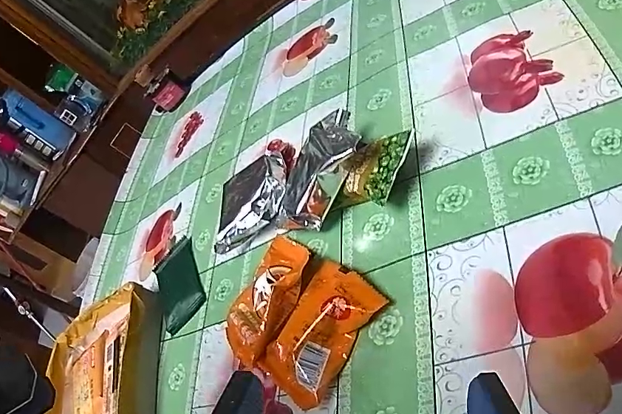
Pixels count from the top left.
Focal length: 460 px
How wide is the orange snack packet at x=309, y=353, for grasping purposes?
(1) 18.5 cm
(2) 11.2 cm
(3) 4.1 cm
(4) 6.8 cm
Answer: (3)
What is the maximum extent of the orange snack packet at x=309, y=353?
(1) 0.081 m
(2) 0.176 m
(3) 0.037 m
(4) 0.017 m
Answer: (1)
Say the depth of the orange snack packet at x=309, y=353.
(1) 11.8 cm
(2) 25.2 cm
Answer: (2)
